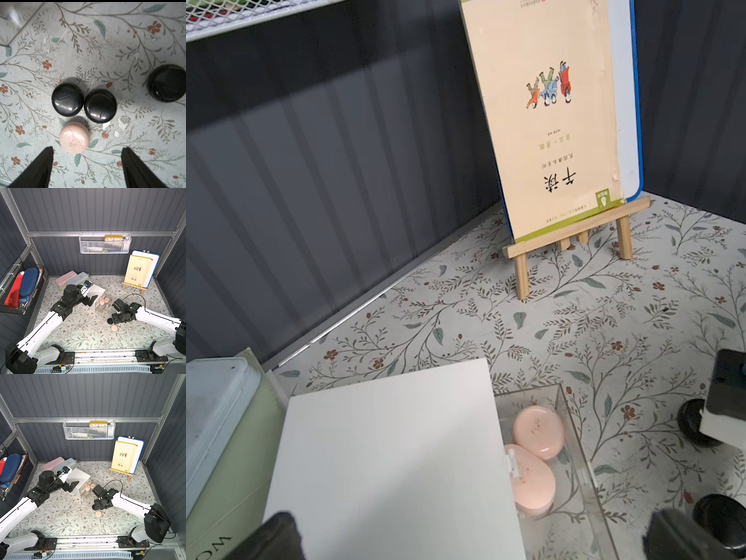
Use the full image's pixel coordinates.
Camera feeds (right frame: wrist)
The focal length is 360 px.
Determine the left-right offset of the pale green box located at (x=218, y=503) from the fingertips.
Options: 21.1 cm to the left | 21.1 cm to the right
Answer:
21.1 cm to the left
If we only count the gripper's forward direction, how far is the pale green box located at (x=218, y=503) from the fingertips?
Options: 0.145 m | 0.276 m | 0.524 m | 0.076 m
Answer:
0.145 m
